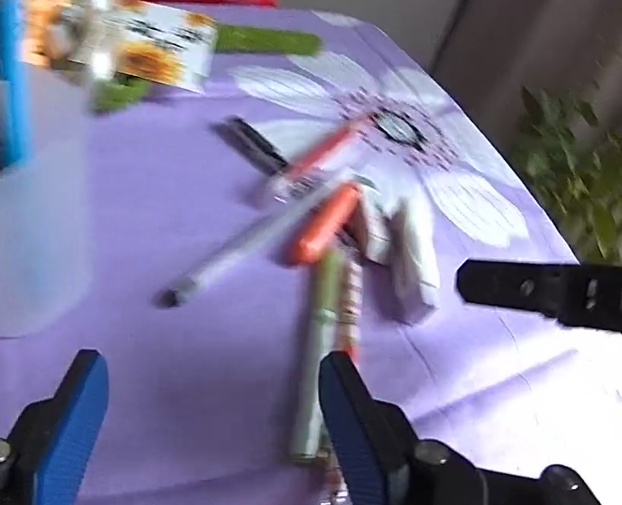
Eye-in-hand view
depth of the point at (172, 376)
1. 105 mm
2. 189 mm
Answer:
2.
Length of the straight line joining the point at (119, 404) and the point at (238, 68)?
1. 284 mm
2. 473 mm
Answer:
1.
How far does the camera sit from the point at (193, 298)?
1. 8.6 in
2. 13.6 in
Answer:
1.
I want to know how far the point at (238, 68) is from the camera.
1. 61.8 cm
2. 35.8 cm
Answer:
2.
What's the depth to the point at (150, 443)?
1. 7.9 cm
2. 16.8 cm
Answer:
2.
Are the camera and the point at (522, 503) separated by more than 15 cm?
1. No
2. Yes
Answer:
1.
